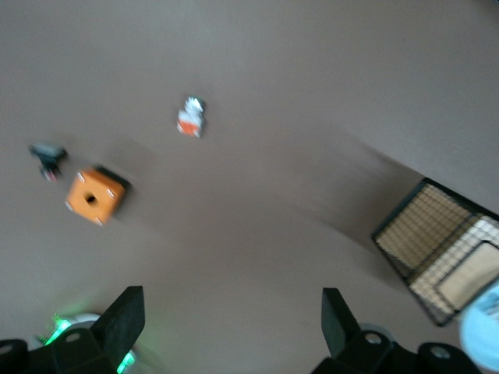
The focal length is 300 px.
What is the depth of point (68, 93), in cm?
54.9
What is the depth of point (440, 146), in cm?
55.1
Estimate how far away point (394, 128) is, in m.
0.545
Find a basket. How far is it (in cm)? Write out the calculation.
Pixel: (440, 249)
Edges: (403, 279), (484, 208)
Apparent size = √((484 - 403)² + (279 - 208)²) = 108 px
Actual size ≈ 15.7 cm
Depth = focal length × actual size / apparent size = 300 × 15.7 / 108 = 43.6 cm
